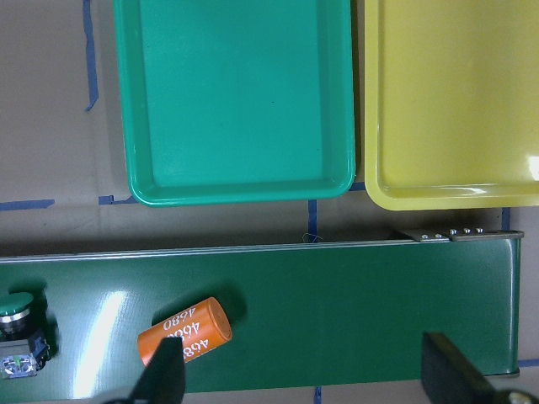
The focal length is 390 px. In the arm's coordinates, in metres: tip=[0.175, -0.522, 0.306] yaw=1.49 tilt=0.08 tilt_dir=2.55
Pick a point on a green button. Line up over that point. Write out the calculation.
Green button: pixel (13, 303)
Going straight down, the gripper lands at: (275, 248)
Offset right in the image: about -0.260 m
Offset up in the image: about -0.046 m
Image right, in the arm's axes = (cos(yaw), sin(yaw)) = (cos(1.49), sin(1.49)) = (0.081, 0.997)
Image up, in the arm's axes = (-sin(yaw), cos(yaw)) = (-0.997, 0.081)
Move = offset right * image right + offset up * image up = -0.260 * (0.081, 0.997) + (-0.046) * (-0.997, 0.081) = (0.025, -0.263) m
Target = tip + move = (0.175, -0.522) + (0.025, -0.263) = (0.200, -0.785) m
Length of the move = sqrt(0.025^2 + (-0.263)^2) = 0.264 m
Lined up before the move (within 0.02 m)? 0.264 >= 0.02, so no
